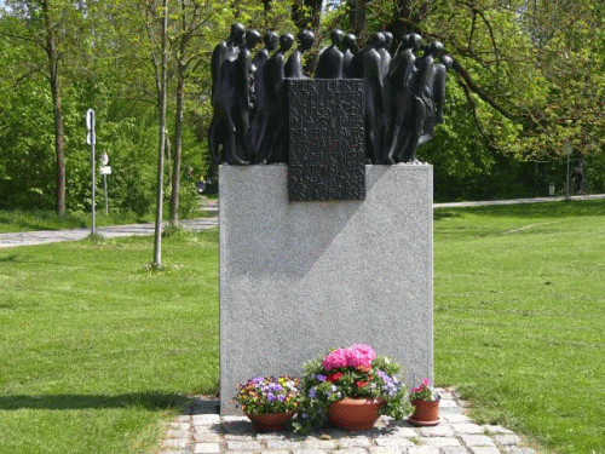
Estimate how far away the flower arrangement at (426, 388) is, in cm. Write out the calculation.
Opposite edges: (409, 396), (439, 396)
Actual span: about 25.3 cm
Span in the image = 439 - 409 = 30 px
Focal length: about 920 px
Distance = focal length * actual span / span in the image = 920 * 25.3 / 30 = 775.9 cm
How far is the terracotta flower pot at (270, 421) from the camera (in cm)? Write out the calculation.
Opposite edges: (248, 416), (293, 414)
Actual span: about 37.4 cm
Span in the image = sqrt((293 - 248)^2 + (416 - 414)^2) = 45 px
Distance = focal length * actual span / span in the image = 920 * 37.4 / 45 = 764.6 cm
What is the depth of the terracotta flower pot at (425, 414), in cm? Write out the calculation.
Opposite edges: (408, 419), (439, 419)
Actual span: about 26.2 cm
Span in the image = 439 - 408 = 31 px
Distance = focal length * actual span / span in the image = 920 * 26.2 / 31 = 777.5 cm
